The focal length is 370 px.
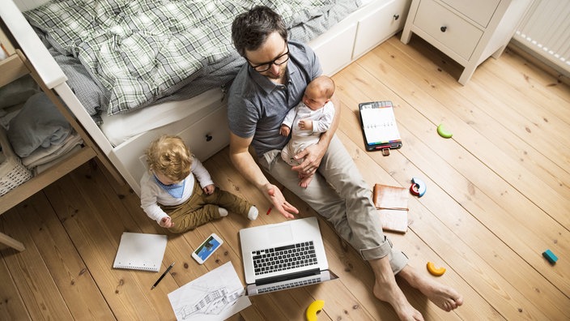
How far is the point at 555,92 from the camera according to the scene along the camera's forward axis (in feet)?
6.47

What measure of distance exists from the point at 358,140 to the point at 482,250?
2.36 feet

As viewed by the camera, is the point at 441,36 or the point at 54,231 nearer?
the point at 54,231

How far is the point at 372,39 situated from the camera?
2.07m

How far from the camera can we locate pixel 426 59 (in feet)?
6.95

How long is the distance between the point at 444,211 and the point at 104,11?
1661mm

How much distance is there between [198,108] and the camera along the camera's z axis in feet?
4.69

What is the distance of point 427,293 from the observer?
1386 mm

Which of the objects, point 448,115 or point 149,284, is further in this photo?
point 448,115

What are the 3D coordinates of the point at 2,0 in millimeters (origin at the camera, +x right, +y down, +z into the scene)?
(-827, -467, 1082)

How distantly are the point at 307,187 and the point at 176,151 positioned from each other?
545 mm

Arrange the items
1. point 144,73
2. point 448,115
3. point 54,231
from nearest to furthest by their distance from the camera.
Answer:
1. point 144,73
2. point 54,231
3. point 448,115

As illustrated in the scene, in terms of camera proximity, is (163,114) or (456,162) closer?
(163,114)

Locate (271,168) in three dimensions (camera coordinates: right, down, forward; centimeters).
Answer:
(-6, 3, 155)

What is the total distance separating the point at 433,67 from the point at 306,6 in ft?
2.97

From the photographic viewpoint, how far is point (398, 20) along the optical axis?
2.12 metres

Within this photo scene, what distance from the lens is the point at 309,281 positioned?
135cm

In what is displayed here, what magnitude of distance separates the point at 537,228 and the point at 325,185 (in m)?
0.93

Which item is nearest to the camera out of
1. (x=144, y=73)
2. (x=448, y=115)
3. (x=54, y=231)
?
(x=144, y=73)

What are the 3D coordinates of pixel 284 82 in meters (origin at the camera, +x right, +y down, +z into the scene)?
(0.00, -0.29, 1.36)

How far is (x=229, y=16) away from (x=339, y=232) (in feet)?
3.29

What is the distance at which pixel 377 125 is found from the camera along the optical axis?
1840 millimetres

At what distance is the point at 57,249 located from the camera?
1570 mm
